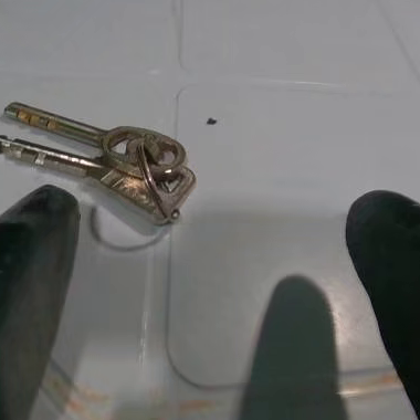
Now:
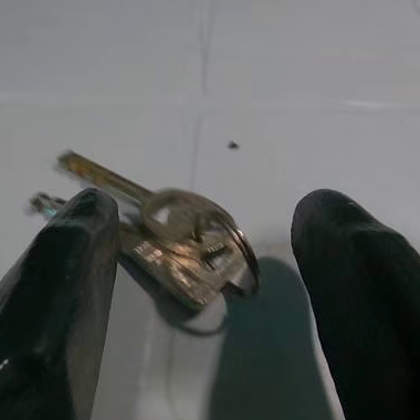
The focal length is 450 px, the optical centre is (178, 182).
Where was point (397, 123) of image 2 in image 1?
[358, 103]
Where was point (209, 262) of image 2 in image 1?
moved
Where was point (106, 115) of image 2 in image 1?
[86, 86]
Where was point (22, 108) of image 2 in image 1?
out of view
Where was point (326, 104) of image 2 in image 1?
[294, 83]
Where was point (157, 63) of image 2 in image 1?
[132, 35]
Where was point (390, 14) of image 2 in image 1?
out of view
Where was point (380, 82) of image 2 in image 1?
[342, 64]
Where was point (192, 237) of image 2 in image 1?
moved
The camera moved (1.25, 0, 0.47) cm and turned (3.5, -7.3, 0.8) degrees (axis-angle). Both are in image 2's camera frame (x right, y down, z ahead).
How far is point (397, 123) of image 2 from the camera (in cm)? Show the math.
Same point in image 1: (358, 103)
Lens distortion: small
Without the rotation = (358, 103) rotated by (-3.5, 7.3, -0.8) degrees = (425, 124)
Shift in x = 425 - 397 = 28 px
Pixels from centre = 425 - 178 = 247 px
Depth = (focal length · move right - pixels from centre · move ahead) / shift = (450 · 1.25 - 247 · 0.47) / 28 = (562.5 - 116.09) / 28 = 446.41 / 28 = 15.9 cm
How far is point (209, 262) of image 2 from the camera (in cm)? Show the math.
Same point in image 1: it moved, so can't triangulate
Estimated depth ≈ 10.6 cm
